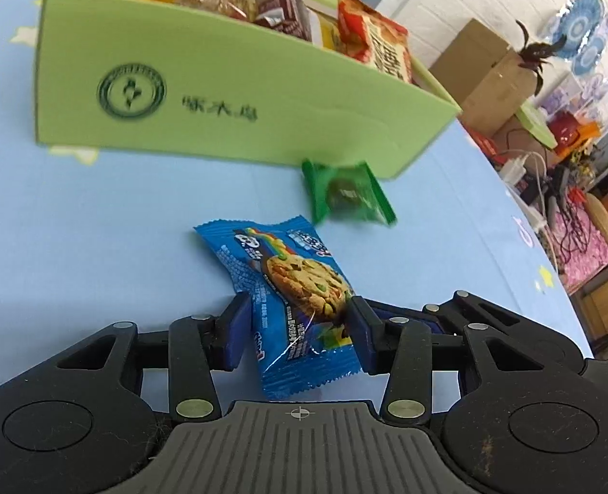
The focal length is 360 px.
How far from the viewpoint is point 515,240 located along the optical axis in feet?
1.333

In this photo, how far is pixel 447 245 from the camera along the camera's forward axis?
30.4 cm

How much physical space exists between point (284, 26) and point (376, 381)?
0.218 metres

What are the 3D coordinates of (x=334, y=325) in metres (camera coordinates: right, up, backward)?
(0.012, -0.031, -0.140)

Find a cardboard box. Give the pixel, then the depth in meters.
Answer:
(485, 68), 0.723 meters

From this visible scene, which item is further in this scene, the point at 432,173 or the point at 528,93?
the point at 528,93

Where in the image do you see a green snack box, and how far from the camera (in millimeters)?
(220, 82), 167 millimeters

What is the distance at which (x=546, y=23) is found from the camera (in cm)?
76.8

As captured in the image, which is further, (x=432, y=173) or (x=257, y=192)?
(x=432, y=173)

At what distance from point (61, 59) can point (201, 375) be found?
0.488 feet

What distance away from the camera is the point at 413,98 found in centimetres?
22.0

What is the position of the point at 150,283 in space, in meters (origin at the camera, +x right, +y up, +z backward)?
(-0.070, -0.018, -0.154)

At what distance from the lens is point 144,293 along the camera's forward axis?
0.490 feet

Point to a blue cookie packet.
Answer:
[288, 289]

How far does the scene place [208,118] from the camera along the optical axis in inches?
7.25

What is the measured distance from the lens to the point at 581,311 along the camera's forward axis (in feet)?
6.732

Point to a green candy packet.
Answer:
(348, 195)

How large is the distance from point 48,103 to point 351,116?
18.0 cm

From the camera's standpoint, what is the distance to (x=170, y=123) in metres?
0.178

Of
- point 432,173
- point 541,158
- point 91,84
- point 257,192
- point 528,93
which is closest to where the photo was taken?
point 91,84

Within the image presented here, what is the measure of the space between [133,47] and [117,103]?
0.033m
